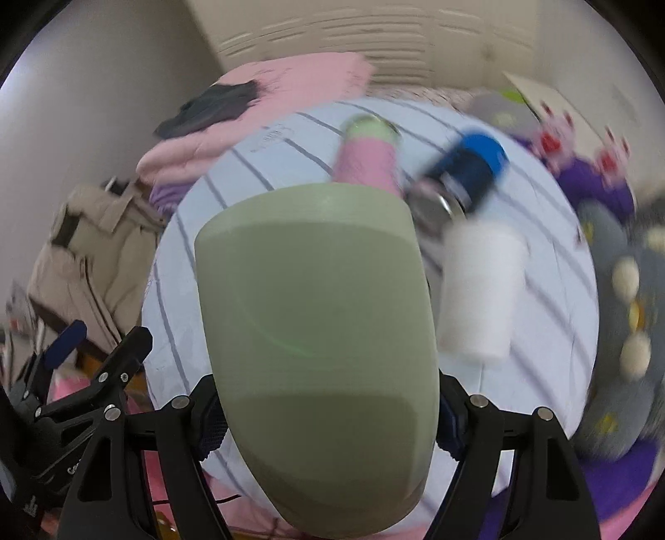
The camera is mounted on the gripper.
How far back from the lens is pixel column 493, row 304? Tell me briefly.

In this image, the depth of pixel column 493, row 304 is roughly 5.3in.

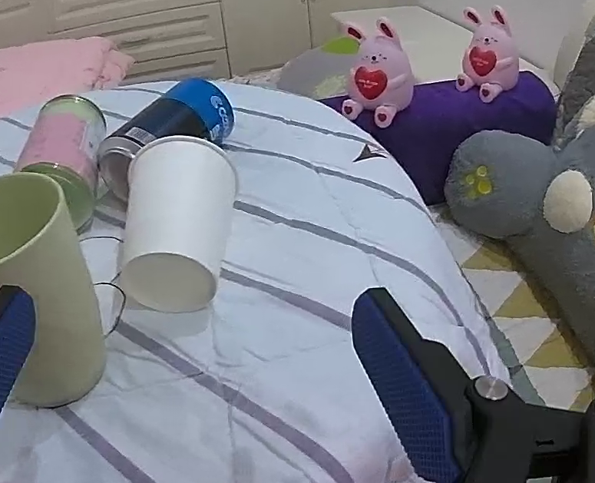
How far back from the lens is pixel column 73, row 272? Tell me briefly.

In this image, the depth of pixel column 73, row 272 is roughly 7.1in.

